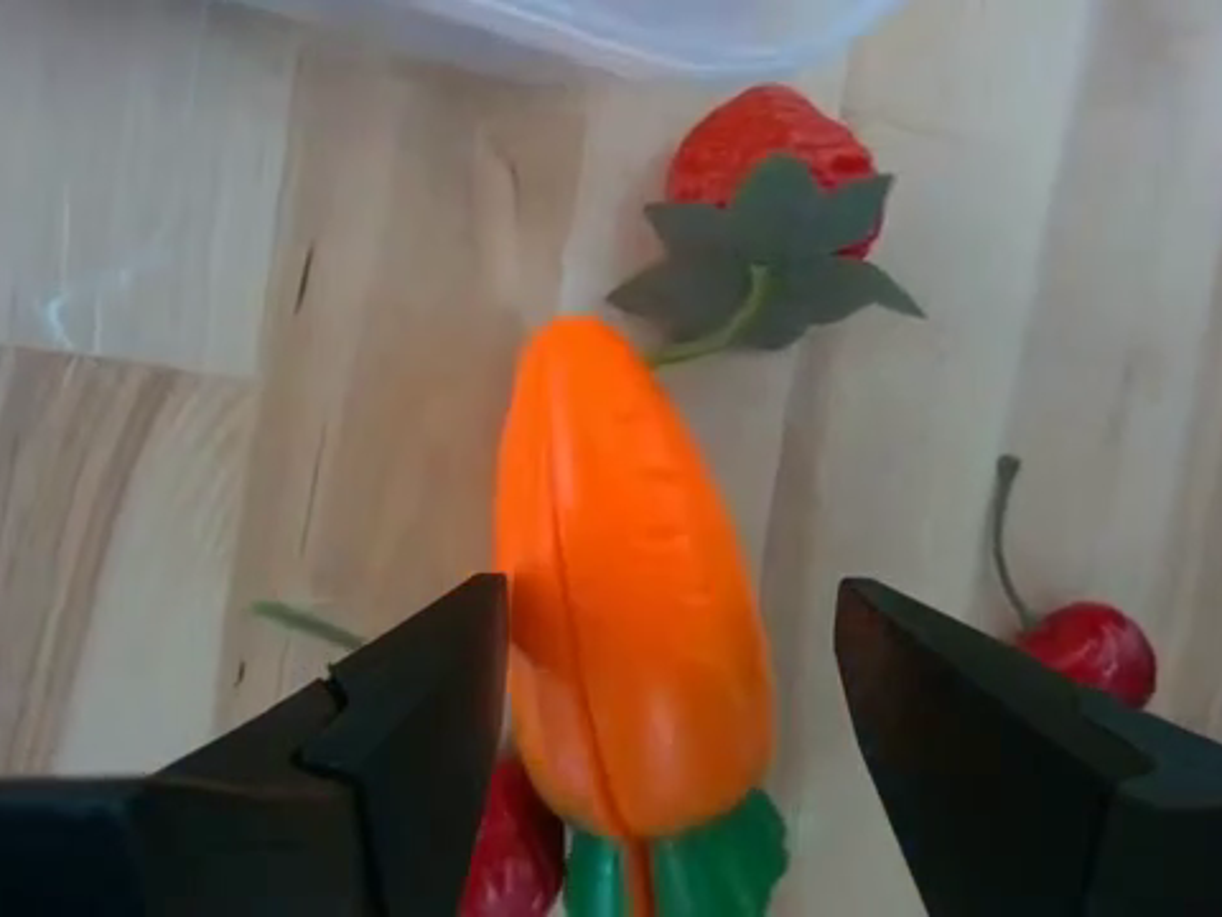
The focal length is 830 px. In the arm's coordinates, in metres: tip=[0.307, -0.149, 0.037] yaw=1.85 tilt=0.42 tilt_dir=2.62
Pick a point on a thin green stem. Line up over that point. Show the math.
Thin green stem: at (686, 352)
Going straight down, the gripper lands at: (676, 611)
Error right in the picture ≈ 0.010 m
Error up in the picture ≈ 0.036 m
Picture right, in the arm's axes = (cos(yaw), sin(yaw)) = (cos(1.85), sin(1.85)) = (-0.276, 0.961)
Picture up, in the arm's axes = (-sin(yaw), cos(yaw)) = (-0.961, -0.276)
Move = error right * picture right + error up * picture up = 0.010 * (-0.276, 0.961) + 0.036 * (-0.961, -0.276) = (-0.037, 0.000) m
New position = tip + move = (0.307, -0.149) + (-0.037, 0.000) = (0.270, -0.149) m
Distance to move = sqrt((-0.037)^2 + 0.000^2) = 0.037 m
Lined up before the move (within 0.02 m)? 0.037 >= 0.02, so no
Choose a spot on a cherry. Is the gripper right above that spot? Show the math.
Cherry: at (1088, 645)
Going straight down, the gripper lands at: (676, 611)
Error right in the picture ≈ 0.084 m
Error up in the picture ≈ -0.015 m
Picture right, in the arm's axes = (cos(yaw), sin(yaw)) = (cos(1.85), sin(1.85)) = (-0.276, 0.961)
Picture up, in the arm's axes = (-sin(yaw), cos(yaw)) = (-0.961, -0.276)
Move = error right * picture right + error up * picture up = 0.084 * (-0.276, 0.961) + (-0.015) * (-0.961, -0.276) = (-0.009, 0.085) m
New position = tip + move = (0.307, -0.149) + (-0.009, 0.085) = (0.298, -0.064) m
Distance to move = sqrt((-0.009)^2 + 0.085^2) = 0.085 m
Lined up (within 0.02 m)? 0.085 >= 0.02, so no
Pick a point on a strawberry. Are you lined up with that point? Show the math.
Strawberry: at (765, 123)
Going straight down, the gripper lands at: (676, 611)
Error right in the picture ≈ 0.012 m
Error up in the picture ≈ 0.064 m
Picture right, in the arm's axes = (cos(yaw), sin(yaw)) = (cos(1.85), sin(1.85)) = (-0.276, 0.961)
Picture up, in the arm's axes = (-sin(yaw), cos(yaw)) = (-0.961, -0.276)
Move = error right * picture right + error up * picture up = 0.012 * (-0.276, 0.961) + 0.064 * (-0.961, -0.276) = (-0.065, -0.006) m
New position = tip + move = (0.307, -0.149) + (-0.065, -0.006) = (0.242, -0.155) m
Distance to move = sqrt((-0.065)^2 + (-0.006)^2) = 0.065 m
Lined up (within 0.02 m)? 0.065 >= 0.02, so no
